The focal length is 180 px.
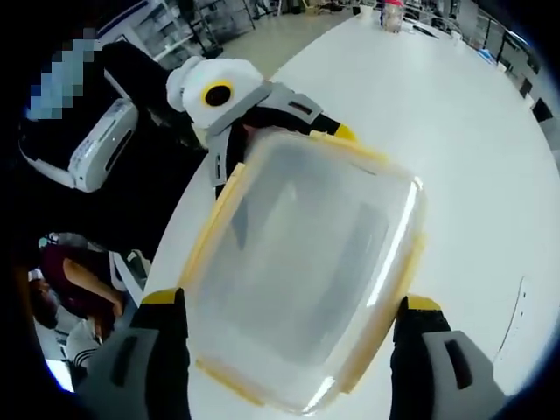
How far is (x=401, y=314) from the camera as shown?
0.263 ft

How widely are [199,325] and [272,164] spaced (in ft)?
0.748

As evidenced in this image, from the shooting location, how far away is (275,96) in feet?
0.519

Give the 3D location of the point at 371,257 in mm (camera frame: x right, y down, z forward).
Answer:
(84, 45, 173)

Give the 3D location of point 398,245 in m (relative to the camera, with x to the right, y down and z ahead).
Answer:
(0.115, 0.034, 0.170)

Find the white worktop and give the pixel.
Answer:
(473, 131)

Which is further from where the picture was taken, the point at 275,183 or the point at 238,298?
the point at 275,183

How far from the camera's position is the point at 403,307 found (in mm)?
81

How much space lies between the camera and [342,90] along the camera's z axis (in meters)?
0.259

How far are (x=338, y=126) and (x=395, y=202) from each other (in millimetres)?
107

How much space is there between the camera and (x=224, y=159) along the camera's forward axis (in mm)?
178

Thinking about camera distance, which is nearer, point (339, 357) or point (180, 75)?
point (180, 75)

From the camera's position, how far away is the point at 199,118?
5.55 inches

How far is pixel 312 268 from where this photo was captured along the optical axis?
0.182 meters

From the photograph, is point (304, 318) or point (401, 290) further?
point (304, 318)

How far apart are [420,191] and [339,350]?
0.202 meters

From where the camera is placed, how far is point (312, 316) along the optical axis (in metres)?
0.165

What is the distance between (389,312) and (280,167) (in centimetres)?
19.5
